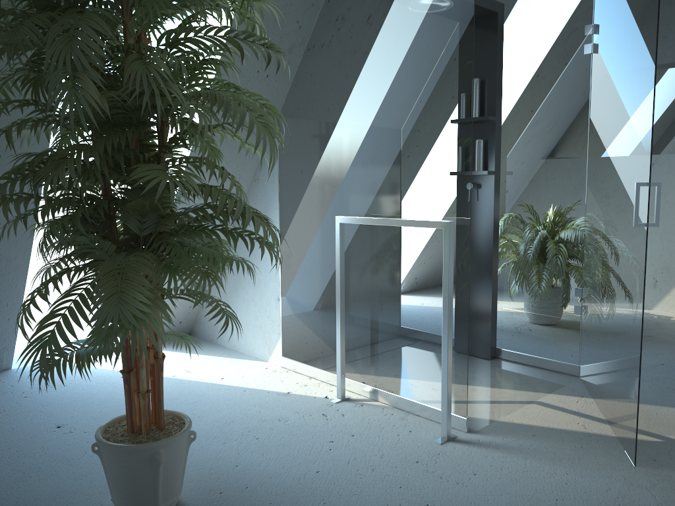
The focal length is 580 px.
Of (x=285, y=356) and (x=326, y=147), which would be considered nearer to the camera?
(x=326, y=147)

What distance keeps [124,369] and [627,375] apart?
1.77 meters

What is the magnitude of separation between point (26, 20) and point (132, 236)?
23.9 inches

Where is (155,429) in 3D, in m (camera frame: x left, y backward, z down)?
(0.56, -1.81, 0.55)

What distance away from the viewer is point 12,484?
1.98 meters

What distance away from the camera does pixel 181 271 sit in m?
1.61

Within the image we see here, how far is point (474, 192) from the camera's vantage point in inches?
132

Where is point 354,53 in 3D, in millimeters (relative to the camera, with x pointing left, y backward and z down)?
(-79, -2649, -907)

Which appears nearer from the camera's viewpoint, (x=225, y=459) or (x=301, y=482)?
(x=301, y=482)

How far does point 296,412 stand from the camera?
102 inches

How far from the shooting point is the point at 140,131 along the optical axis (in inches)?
66.1

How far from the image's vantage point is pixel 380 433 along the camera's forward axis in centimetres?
236

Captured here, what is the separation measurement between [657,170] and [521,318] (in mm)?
2194

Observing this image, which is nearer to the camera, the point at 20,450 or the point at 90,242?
the point at 90,242

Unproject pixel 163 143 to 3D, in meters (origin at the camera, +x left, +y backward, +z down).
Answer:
(0.51, -1.71, -0.32)

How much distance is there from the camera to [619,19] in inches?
93.3

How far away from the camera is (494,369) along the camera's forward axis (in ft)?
10.4

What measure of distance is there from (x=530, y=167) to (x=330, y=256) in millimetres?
1205

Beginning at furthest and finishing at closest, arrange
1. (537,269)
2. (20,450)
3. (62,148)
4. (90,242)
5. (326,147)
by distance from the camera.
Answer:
(537,269), (326,147), (20,450), (62,148), (90,242)

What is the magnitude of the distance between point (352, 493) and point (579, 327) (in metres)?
1.69

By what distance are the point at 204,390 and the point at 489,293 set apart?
5.41ft

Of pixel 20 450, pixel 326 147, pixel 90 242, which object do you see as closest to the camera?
pixel 90 242

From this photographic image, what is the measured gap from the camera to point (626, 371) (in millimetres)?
2186
